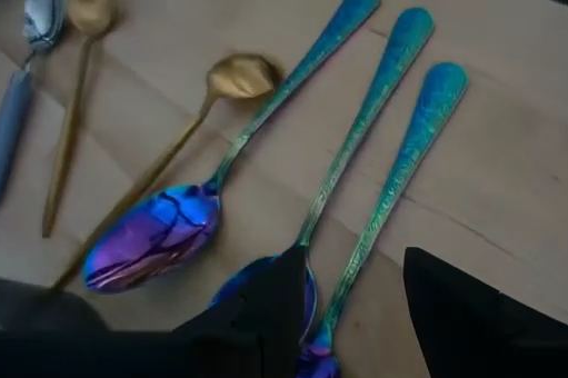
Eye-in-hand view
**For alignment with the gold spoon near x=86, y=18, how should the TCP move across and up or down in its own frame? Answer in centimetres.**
16.7 to the left, 8.9 up

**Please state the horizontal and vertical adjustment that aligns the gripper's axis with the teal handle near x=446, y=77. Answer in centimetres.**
4.5 to the right, 5.4 up

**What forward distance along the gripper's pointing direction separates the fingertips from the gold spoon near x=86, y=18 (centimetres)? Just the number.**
15.8

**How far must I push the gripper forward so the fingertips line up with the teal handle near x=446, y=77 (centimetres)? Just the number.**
8.2

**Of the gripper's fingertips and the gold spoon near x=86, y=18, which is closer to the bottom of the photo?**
the gripper's fingertips

